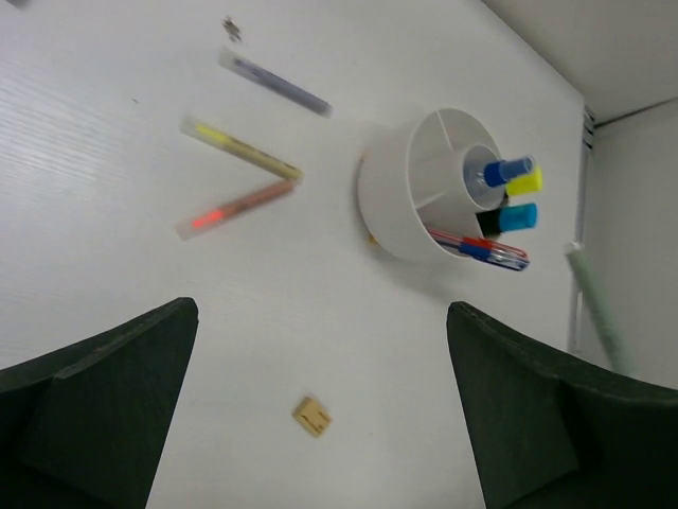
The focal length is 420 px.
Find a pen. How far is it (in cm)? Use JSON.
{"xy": [231, 60], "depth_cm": 37.7}
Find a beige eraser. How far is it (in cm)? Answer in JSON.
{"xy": [309, 414], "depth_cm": 38.3}
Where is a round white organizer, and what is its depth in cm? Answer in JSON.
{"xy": [422, 186], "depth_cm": 39.8}
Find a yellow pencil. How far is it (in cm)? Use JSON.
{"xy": [194, 127], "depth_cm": 34.8}
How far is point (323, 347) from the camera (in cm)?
40.9
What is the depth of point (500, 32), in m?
0.617
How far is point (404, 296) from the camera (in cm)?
47.1
